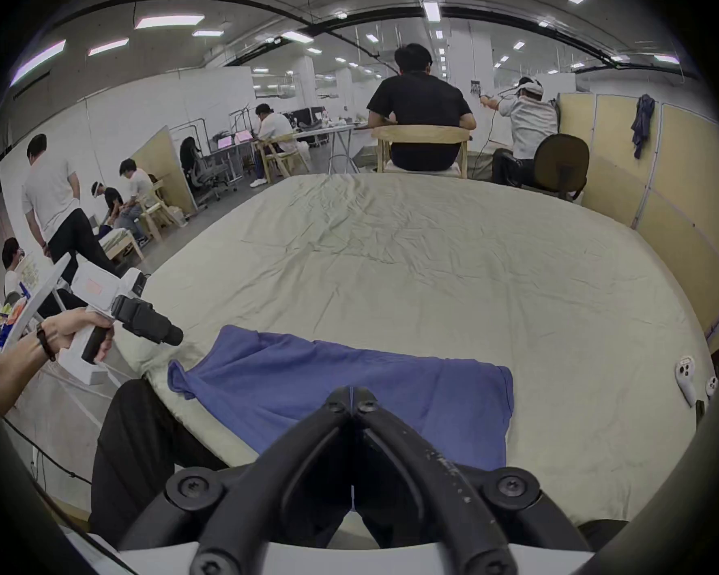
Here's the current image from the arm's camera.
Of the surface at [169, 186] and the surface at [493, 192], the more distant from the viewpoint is the surface at [169, 186].
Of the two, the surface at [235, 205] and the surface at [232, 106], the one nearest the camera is the surface at [235, 205].
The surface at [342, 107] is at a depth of 5.9 m.
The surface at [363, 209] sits 0.7 m from the camera.
